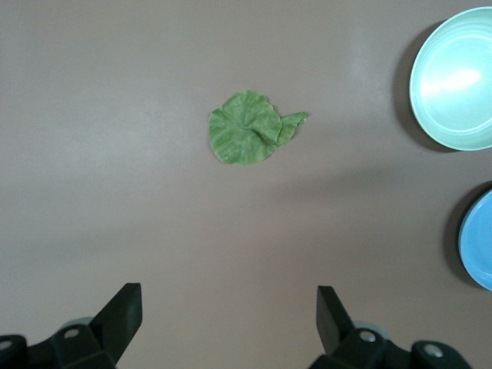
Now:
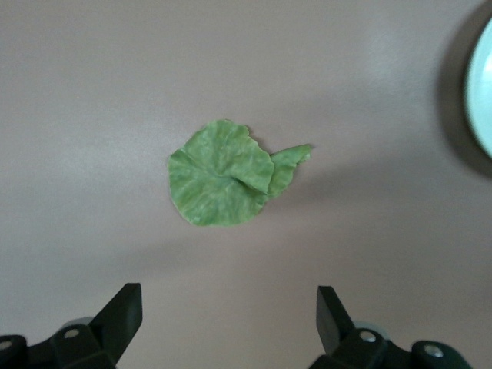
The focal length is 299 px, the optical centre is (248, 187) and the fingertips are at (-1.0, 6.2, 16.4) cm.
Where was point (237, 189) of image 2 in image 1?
[256, 138]
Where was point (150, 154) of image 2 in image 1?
[197, 110]
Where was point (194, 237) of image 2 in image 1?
[222, 174]
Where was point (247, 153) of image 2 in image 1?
[265, 113]
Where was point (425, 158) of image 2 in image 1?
[383, 129]
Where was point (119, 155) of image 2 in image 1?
[175, 109]
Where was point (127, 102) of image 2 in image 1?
[186, 72]
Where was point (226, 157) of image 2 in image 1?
[250, 115]
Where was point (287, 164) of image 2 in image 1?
[290, 123]
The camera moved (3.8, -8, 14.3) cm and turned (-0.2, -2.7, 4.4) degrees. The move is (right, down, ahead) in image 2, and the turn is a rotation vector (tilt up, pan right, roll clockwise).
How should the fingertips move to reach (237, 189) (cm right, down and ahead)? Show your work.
Same point in image 1: (256, 138)
Lens distortion: small
Without the rotation = (256, 138) rotated by (0.2, 2.7, -4.4) degrees = (266, 136)
Disparity in y = 136 - 189 = -53 px
Pixels from centre = 136 - 187 = -51 px
Depth = (focal length × move down - pixels from centre × move ahead) / disparity = (299 × (-8) - (-51) × 14.3) / (-53) = (-2392 - (-729.3)) / (-53) = -1662.7 / (-53) = 31.4 cm
Right of the camera = (x - centre x) × depth / focal length = (237 - 248) × 31.4 / 299 = -1.2 cm
Down from the camera = (y - centre y) × depth / focal length = (189 - 187) × 31.4 / 299 = 0.2 cm
Offset = (right, down, depth) - fingertips = (-1.2, 0.2, 31.4) - (-1.0, 6.2, 16.4) = (-0.2, -6.0, 15.0) cm
Would closing now pinch that exact spot? no
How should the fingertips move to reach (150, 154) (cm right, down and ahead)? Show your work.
Same point in image 1: (197, 110)
Lens distortion: small
Without the rotation = (197, 110) rotated by (0.2, 2.7, -4.4) degrees = (206, 113)
Disparity in x = 206 - 150 = 56 px
Pixels from centre = 206 - 248 = -42 px
Depth = (focal length × move right - pixels from centre × move ahead) / disparity = (299 × 3.8 - (-42) × 14.3) / 56 = (1136.2 - (-600.6)) / 56 = 1736.8 / 56 = 31.0 cm
Right of the camera = (x - centre x) × depth / focal length = (150 - 248) × 31.0 / 299 = -10.2 cm
Down from the camera = (y - centre y) × depth / focal length = (154 - 187) × 31.0 / 299 = -3.4 cm
Offset = (right, down, depth) - fingertips = (-10.2, -3.4, 31.0) - (-1.0, 6.2, 16.4) = (-9.2, -9.6, 14.6) cm
Would closing now pinch that exact spot? no
